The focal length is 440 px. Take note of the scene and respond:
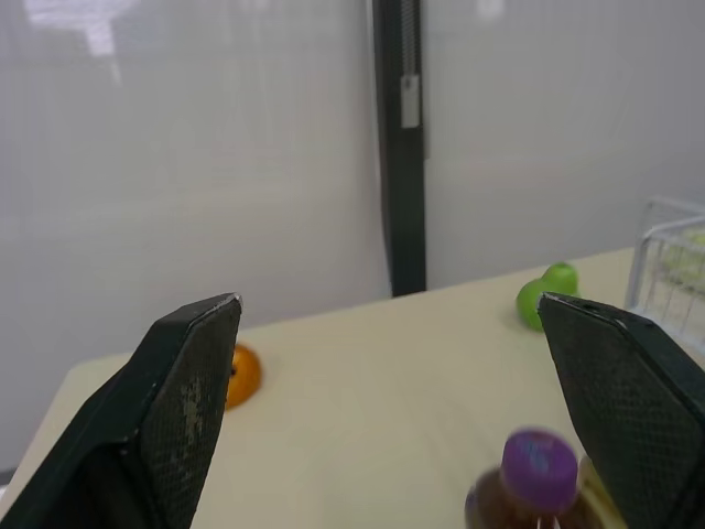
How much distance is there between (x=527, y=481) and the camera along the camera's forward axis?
172 millimetres

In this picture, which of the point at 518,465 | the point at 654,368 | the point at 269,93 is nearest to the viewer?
the point at 654,368

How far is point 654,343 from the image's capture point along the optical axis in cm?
7.0

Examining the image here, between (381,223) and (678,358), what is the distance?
0.71m

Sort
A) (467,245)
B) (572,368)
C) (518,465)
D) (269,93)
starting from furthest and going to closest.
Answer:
(467,245) → (269,93) → (518,465) → (572,368)

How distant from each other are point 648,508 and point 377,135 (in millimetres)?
687

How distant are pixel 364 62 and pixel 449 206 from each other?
0.28 m

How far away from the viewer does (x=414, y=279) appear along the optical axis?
0.81 m

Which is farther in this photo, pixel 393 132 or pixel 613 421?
pixel 393 132

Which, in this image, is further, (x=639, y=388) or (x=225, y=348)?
(x=225, y=348)

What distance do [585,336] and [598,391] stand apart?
1.0 centimetres

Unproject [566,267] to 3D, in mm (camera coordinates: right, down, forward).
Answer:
(249, 2, 512)

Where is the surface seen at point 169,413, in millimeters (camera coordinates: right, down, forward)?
(-28, 22, 64)

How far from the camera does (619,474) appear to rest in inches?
2.90

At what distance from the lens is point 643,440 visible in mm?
68

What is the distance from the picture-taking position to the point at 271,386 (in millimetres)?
482

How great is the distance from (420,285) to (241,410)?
0.45m

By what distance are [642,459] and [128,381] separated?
8.0cm

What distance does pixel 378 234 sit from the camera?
77.4 centimetres

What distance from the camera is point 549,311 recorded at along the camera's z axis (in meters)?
0.10

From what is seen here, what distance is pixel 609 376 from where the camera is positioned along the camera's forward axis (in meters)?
0.08

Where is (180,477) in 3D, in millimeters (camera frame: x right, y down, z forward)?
(-28, 33, 67)

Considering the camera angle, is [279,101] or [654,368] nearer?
[654,368]
